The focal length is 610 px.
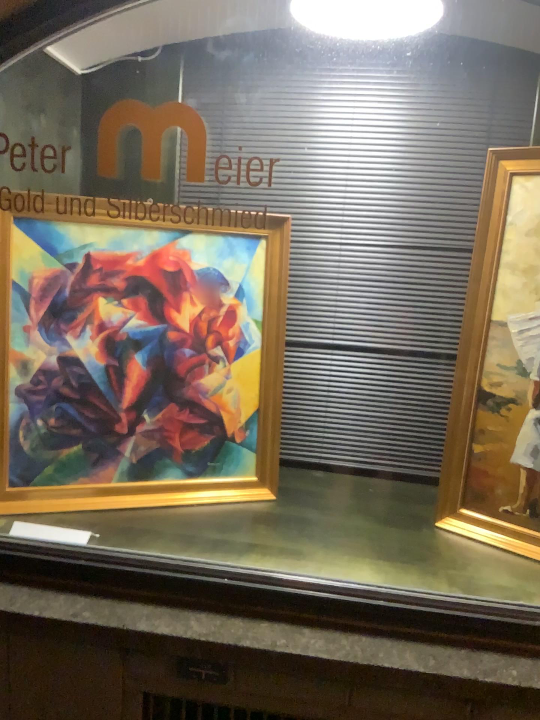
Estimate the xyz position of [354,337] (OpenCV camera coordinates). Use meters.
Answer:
(0.19, -0.03, 1.36)

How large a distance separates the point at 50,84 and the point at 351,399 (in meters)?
1.39

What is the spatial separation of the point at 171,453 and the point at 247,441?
0.25 meters

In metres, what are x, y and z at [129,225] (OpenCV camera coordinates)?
(-0.31, -0.28, 1.33)

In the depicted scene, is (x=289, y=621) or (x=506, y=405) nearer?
(x=289, y=621)

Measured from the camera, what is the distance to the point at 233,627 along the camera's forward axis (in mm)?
1338

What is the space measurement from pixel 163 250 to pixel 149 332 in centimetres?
29

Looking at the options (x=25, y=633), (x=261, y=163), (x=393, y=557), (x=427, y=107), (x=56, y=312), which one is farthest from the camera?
(x=427, y=107)

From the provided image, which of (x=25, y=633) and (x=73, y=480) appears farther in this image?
(x=73, y=480)

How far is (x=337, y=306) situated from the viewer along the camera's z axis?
52.0 inches

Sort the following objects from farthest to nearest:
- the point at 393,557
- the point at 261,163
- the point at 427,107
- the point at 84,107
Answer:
the point at 84,107
the point at 427,107
the point at 393,557
the point at 261,163

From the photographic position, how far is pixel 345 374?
1808 mm

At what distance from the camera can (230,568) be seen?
1.46 metres

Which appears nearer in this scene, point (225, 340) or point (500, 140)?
point (225, 340)

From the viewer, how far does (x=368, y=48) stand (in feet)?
6.34

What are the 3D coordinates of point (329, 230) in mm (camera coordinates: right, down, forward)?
(130, -263, 1311)

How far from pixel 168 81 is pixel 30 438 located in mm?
1272

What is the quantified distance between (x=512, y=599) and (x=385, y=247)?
0.87 m

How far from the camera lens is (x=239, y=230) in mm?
1325

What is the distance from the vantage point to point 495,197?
125 cm

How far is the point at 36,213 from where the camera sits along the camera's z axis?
137 centimetres

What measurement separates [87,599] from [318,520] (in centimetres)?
71

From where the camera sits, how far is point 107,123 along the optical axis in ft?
4.36
